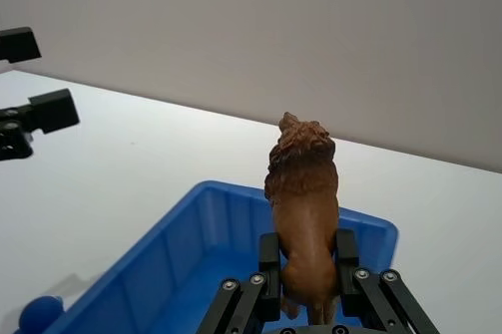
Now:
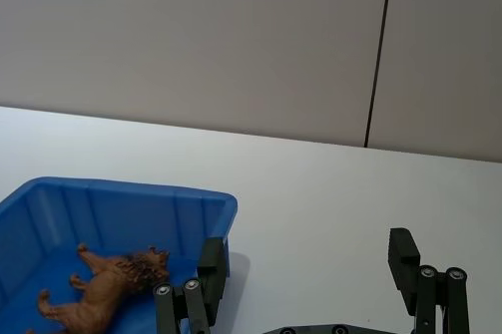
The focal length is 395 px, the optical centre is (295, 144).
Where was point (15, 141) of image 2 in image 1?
[175, 136]
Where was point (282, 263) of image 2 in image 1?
[434, 301]
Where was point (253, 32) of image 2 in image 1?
[409, 45]
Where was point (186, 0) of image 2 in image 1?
[342, 11]
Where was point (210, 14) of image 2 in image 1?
[365, 25]
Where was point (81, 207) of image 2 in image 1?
[241, 214]
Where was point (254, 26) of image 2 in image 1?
[411, 39]
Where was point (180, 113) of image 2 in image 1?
[321, 121]
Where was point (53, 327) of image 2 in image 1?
hidden
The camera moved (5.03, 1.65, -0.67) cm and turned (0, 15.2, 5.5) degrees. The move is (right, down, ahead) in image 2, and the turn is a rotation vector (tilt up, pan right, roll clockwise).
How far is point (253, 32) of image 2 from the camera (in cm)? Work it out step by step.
Match in image 1: (409, 45)
Lens distortion: small
Without the rotation = (409, 45) rotated by (0, -15.2, -5.5) degrees = (292, 43)
Shift in x = 292 - 253 = 39 px
Pixels from centre = 292 - 295 = -3 px
Depth = (focal length * move right - pixels from centre * move ahead) / shift = (395 * 5.03 - (-3) * (-0.67)) / 39 = (1986.85 - 2.01) / 39 = 1984.84 / 39 = 50.9 cm
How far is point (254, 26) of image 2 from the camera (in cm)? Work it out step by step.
Match in image 1: (411, 39)
Lens distortion: small
Without the rotation = (411, 39) rotated by (0, -15.2, -5.5) degrees = (293, 38)
Shift in x = 293 - 254 = 39 px
Pixels from centre = 293 - 295 = -2 px
Depth = (focal length * move right - pixels from centre * move ahead) / shift = (395 * 5.03 - (-2) * (-0.67)) / 39 = (1986.85 - 1.34) / 39 = 1985.51 / 39 = 50.9 cm
